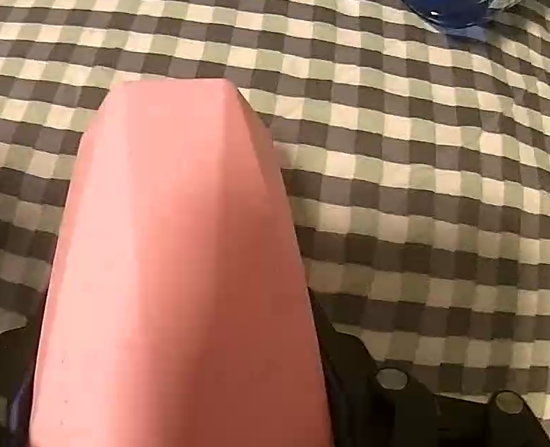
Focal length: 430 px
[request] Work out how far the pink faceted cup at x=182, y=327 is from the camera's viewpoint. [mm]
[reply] 73 mm
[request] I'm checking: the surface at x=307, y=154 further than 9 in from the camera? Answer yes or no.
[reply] No
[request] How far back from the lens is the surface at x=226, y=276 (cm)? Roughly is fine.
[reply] 8 cm
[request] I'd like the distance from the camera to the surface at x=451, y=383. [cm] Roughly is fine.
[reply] 13 cm
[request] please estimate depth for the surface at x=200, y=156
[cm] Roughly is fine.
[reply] 8 cm
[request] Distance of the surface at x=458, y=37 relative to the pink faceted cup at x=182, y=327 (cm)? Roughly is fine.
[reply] 17 cm
